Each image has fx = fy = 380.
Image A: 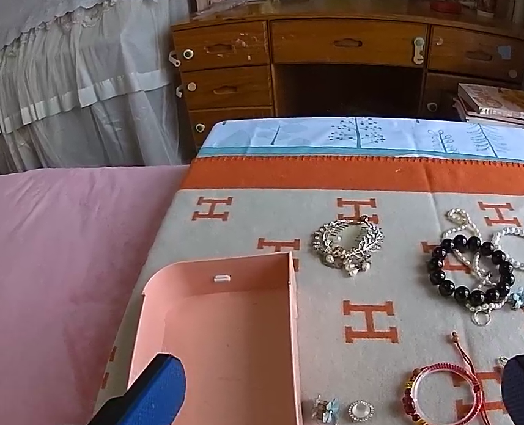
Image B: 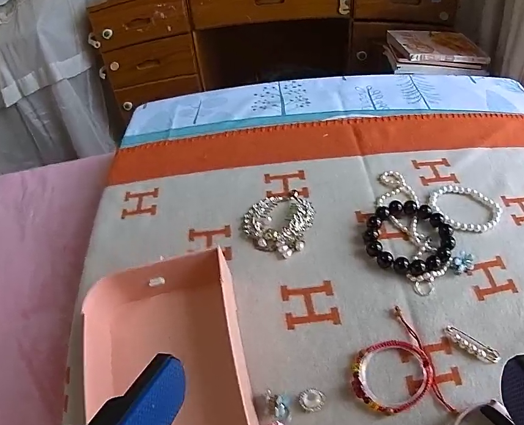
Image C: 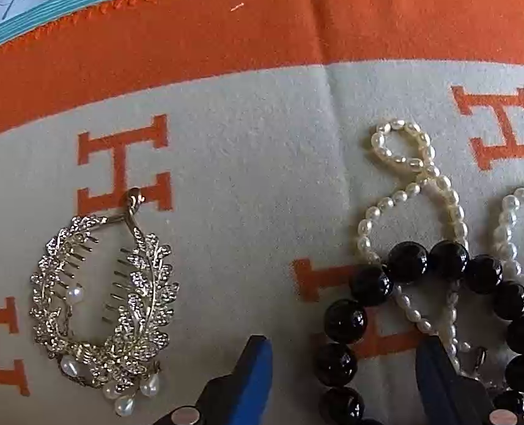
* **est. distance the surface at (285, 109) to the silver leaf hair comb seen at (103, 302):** 10.7 cm
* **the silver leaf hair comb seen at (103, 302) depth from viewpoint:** 13.8 cm
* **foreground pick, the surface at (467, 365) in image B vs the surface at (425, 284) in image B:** the surface at (467, 365) in image B
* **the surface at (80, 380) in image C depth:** 13.0 cm
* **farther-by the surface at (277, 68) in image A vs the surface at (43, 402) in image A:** 80.0 cm
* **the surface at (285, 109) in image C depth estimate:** 15.3 cm
